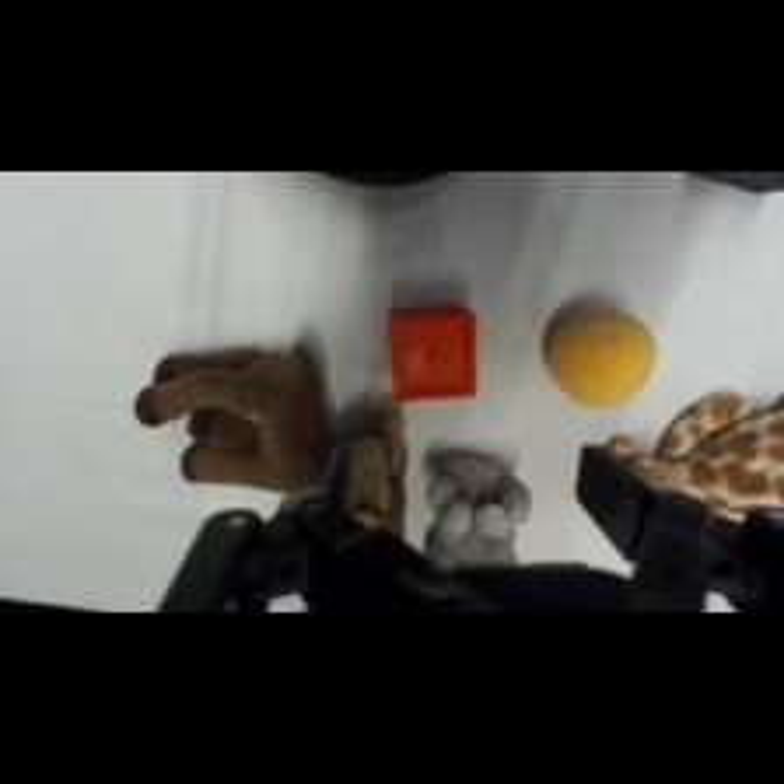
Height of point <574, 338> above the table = 0.040 metres
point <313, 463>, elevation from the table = 0.046 metres
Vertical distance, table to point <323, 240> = 0.000 metres
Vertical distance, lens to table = 0.328 metres
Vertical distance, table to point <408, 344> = 0.052 metres
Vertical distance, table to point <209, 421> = 0.019 metres
